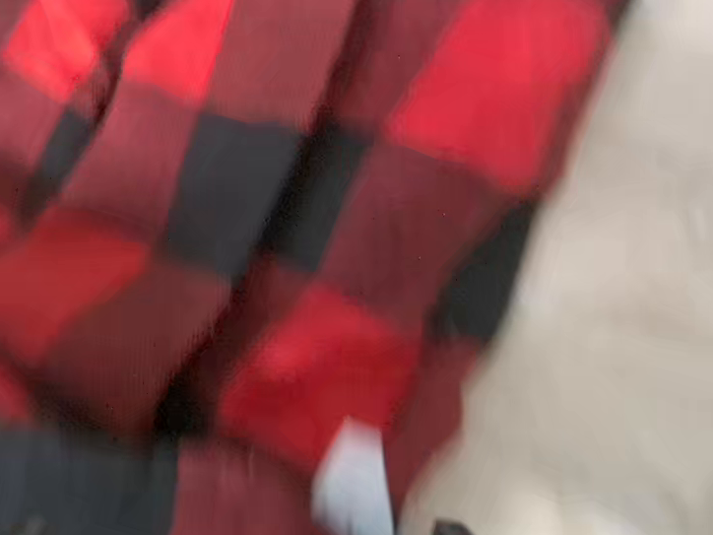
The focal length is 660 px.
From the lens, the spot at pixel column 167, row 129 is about 16.5 centimeters away.
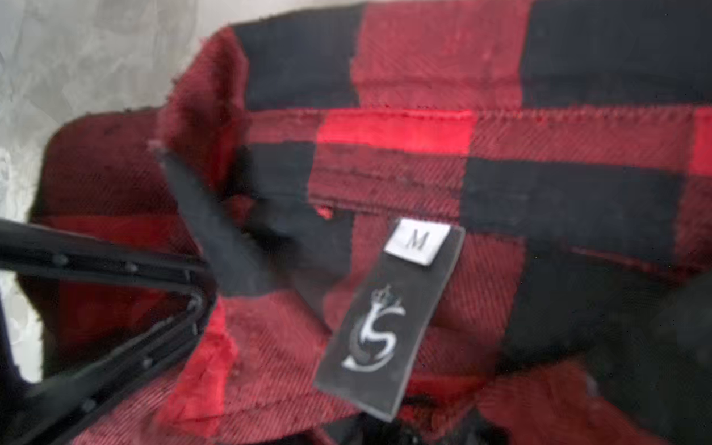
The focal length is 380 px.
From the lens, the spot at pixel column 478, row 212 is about 8.8 centimeters away.
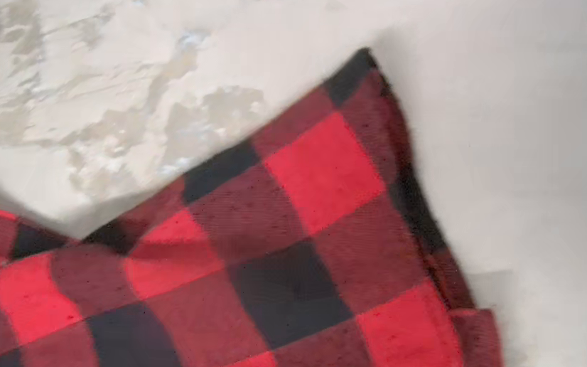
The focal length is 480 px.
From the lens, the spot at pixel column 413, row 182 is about 21.1 centimeters away.
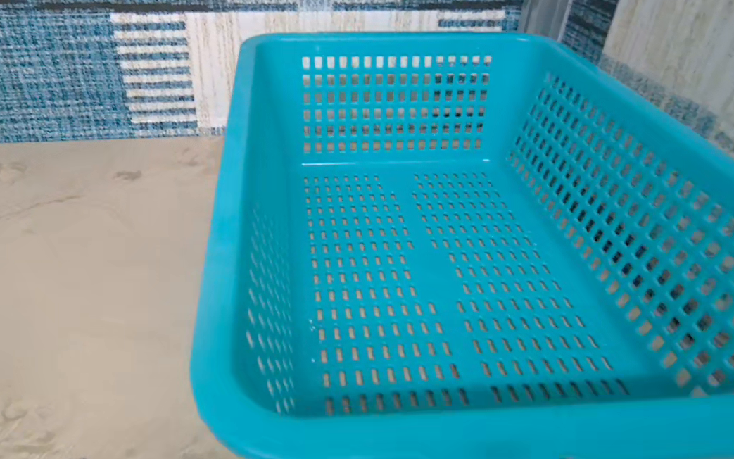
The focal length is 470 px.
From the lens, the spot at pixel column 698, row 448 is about 13.7 centimeters away.
